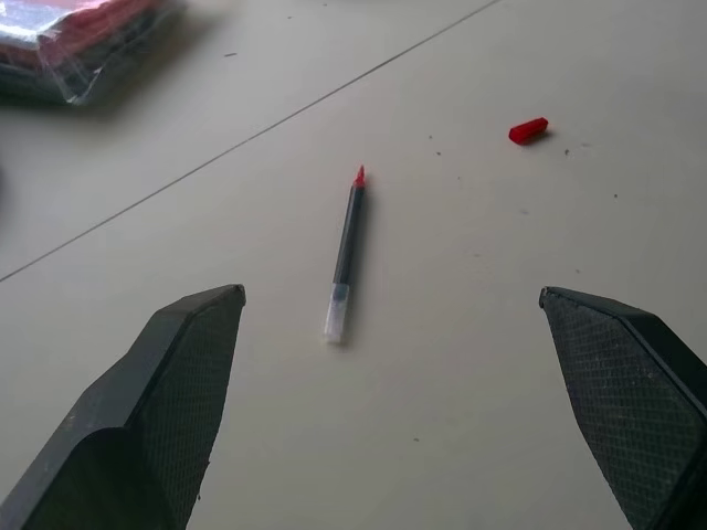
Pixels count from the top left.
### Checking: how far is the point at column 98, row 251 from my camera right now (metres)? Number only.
0.266

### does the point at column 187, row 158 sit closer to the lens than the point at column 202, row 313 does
no

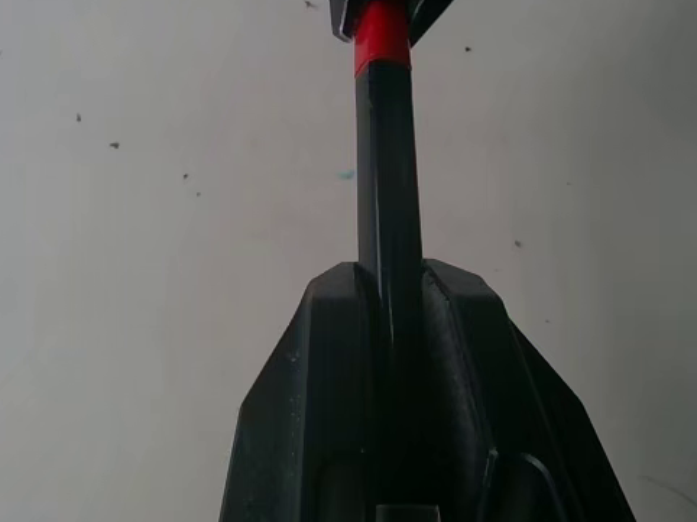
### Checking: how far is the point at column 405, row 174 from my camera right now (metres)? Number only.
0.094

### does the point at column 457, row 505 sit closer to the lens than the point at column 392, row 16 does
yes

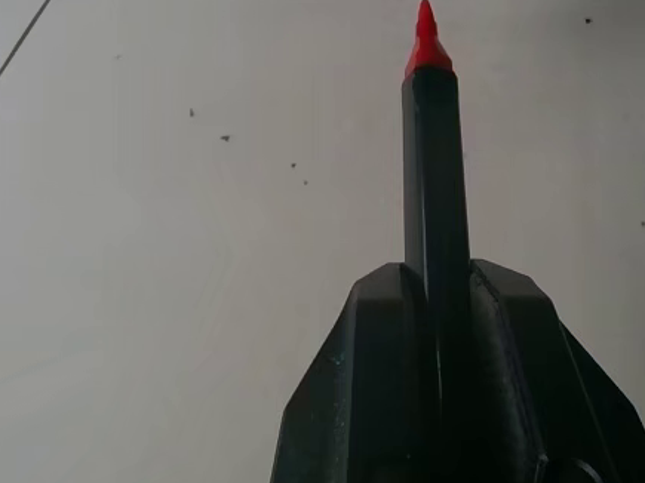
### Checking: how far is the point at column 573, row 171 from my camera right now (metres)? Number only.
0.156

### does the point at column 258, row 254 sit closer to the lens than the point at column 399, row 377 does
no

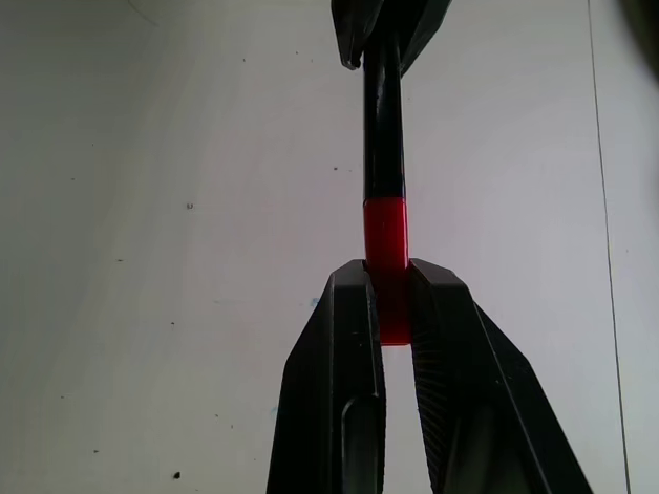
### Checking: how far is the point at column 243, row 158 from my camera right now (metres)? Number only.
0.159

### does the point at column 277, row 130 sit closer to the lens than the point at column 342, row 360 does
no

